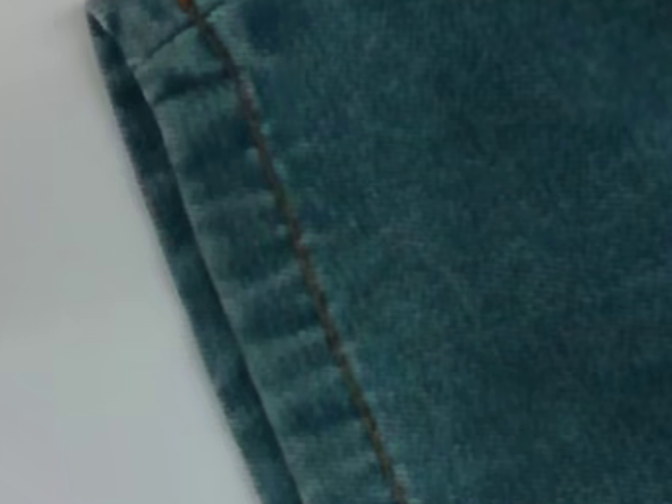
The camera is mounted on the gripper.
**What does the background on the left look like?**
A plain, pale grey-white surface

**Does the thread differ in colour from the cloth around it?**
Yes, it is brownish.

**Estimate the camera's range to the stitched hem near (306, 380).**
approx. 21.8 cm

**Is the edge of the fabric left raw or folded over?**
The edge is folded over and sewn down.

